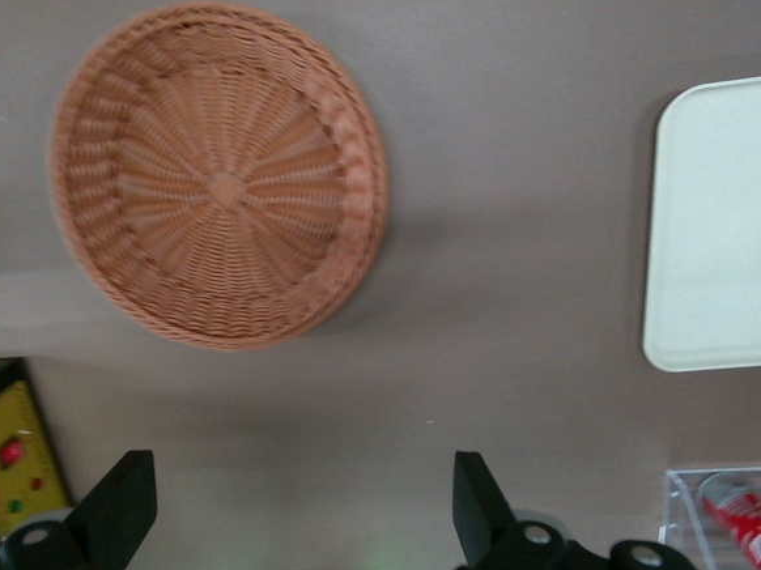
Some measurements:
The remaining forward travel before the fingers are even with the basket at x=221, y=173 is 34 centimetres.
The left-right offset of the basket at x=221, y=173 with respect to the end effector is 10 centimetres left.
To aim directly at the basket at x=221, y=173, the end effector must shift, in its own camera frame, up.
